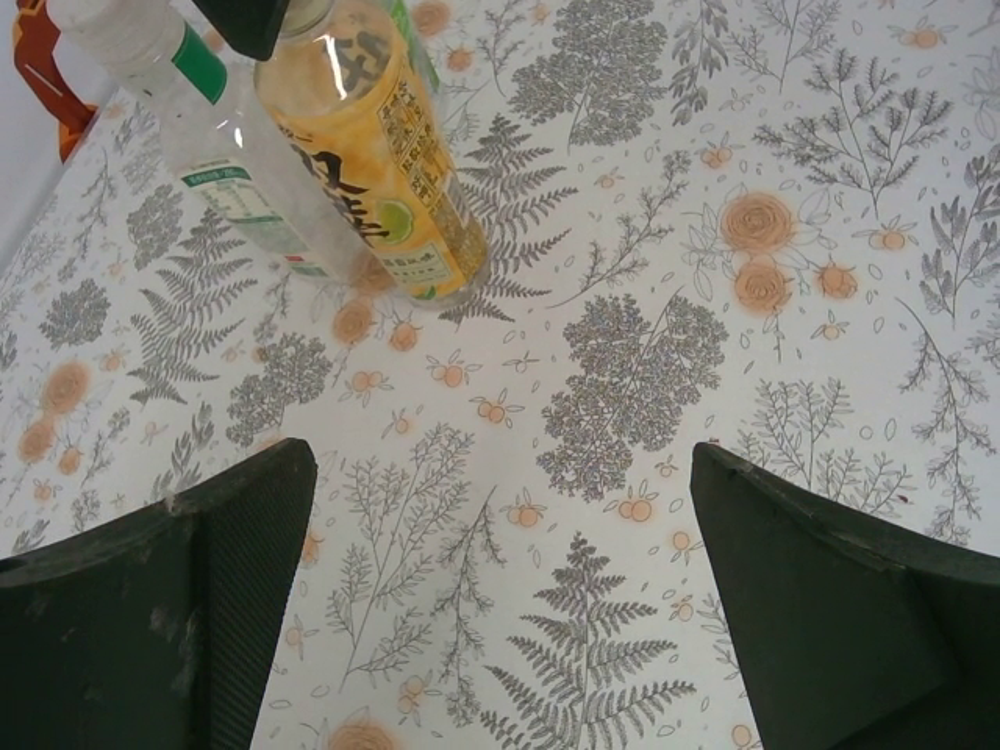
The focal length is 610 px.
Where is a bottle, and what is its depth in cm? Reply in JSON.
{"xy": [341, 89], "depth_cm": 23.4}
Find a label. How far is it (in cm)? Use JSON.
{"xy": [224, 183], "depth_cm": 31.7}
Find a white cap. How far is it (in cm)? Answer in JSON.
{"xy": [122, 32], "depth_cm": 23.8}
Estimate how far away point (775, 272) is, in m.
0.34
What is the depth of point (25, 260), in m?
0.50
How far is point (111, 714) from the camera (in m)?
0.08
